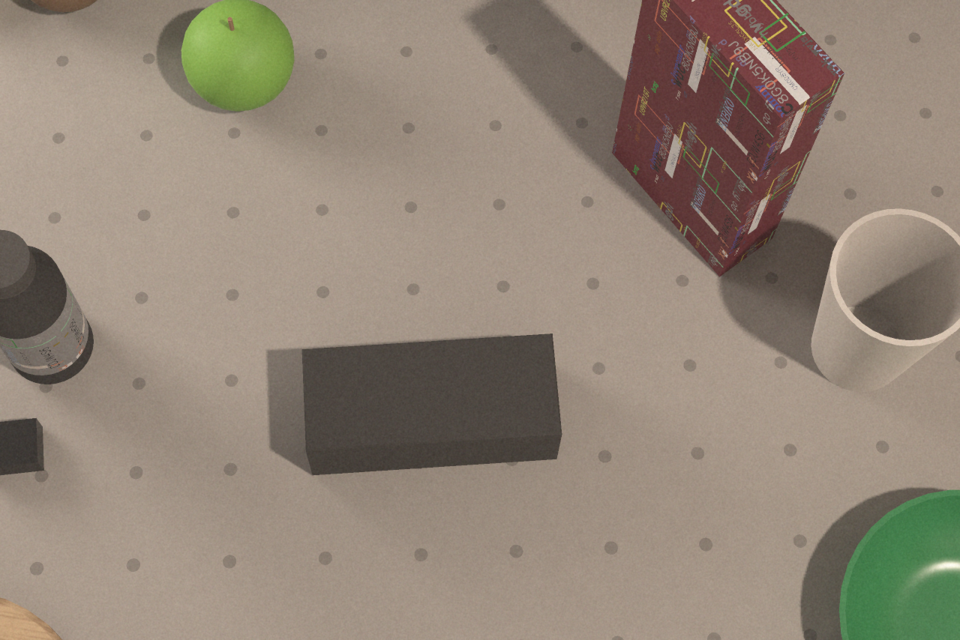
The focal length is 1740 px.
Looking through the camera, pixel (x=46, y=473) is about 896 millimeters away.
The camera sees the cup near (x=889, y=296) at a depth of 913 millimeters.
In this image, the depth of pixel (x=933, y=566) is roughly 882 millimeters.
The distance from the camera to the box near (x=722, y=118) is 817 millimeters.
